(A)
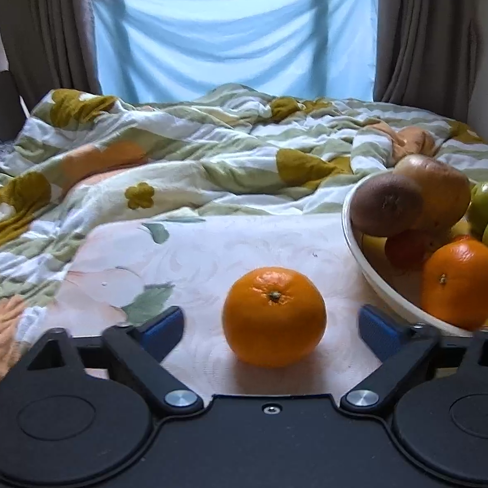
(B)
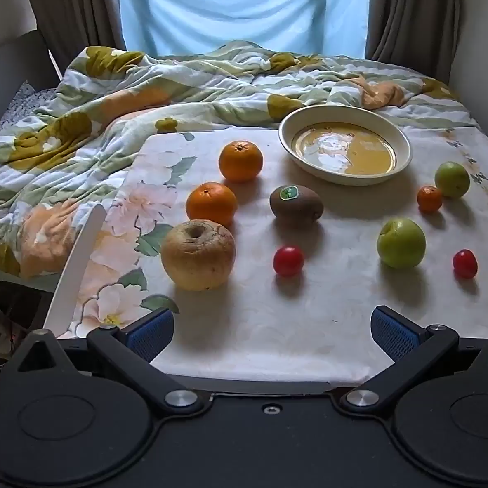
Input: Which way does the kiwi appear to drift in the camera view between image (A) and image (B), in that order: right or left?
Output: Left
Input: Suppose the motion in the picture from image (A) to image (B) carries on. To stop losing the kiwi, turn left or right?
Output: Left
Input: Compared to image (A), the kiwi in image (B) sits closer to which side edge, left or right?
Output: Left
